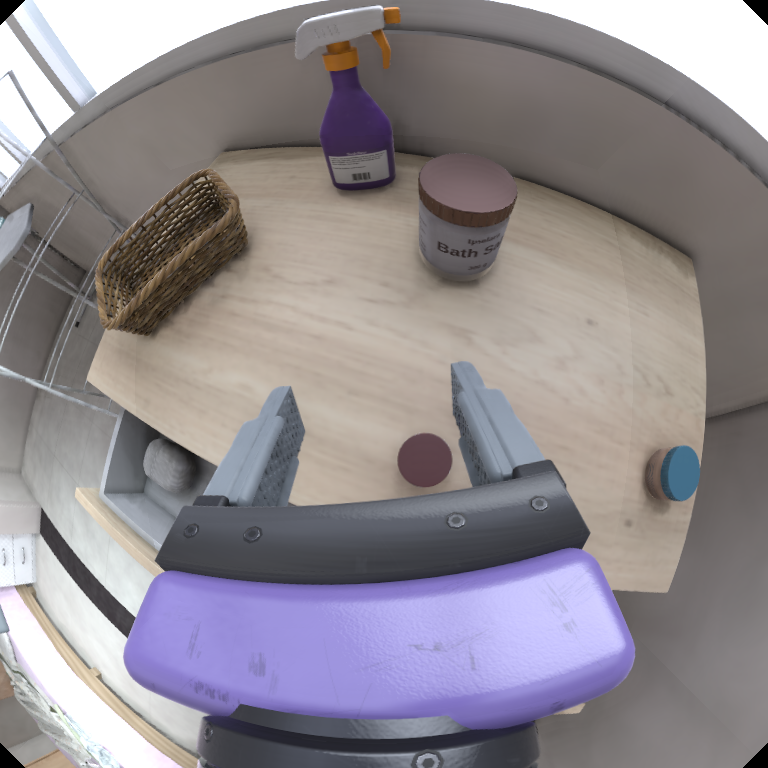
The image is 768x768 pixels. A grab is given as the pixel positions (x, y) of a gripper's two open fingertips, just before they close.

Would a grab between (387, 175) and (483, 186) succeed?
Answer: No

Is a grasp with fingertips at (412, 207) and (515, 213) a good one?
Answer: Yes

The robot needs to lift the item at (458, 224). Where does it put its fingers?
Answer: [[413, 197], [514, 216]]

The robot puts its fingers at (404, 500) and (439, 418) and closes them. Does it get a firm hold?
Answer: Yes

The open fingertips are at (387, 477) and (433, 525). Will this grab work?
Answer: No

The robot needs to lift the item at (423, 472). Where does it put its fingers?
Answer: [[413, 423], [434, 497]]

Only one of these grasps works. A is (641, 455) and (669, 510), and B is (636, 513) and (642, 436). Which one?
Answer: A

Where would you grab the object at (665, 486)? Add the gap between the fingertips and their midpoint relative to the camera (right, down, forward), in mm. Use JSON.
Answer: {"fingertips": [[661, 510], [665, 437]], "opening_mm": 74, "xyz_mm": [279, 90, 218]}

